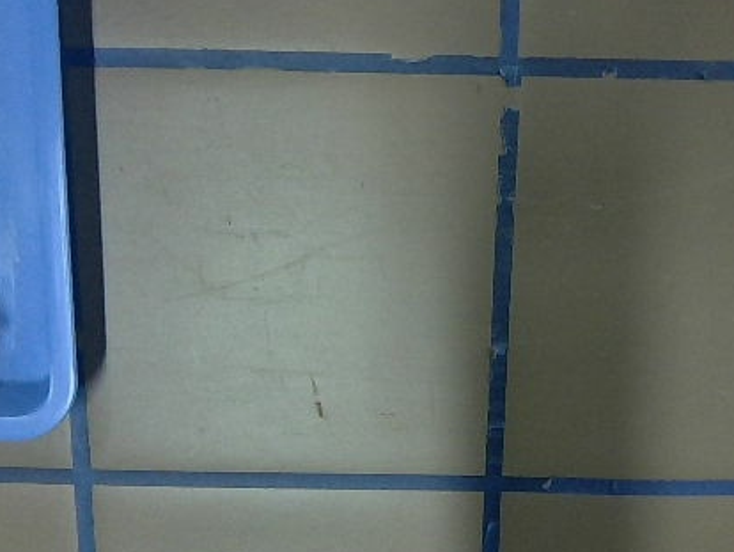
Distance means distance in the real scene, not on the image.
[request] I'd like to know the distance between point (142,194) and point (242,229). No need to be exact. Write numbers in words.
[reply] six centimetres
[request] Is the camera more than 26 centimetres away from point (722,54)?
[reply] yes
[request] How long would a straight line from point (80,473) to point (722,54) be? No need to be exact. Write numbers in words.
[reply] forty-three centimetres
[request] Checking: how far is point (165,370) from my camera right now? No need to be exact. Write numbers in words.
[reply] forty-eight centimetres
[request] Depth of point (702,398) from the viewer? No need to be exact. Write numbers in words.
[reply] forty-six centimetres
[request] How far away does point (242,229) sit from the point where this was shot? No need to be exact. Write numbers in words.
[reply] forty-six centimetres
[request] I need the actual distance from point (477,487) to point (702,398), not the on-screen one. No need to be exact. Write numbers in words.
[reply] fourteen centimetres
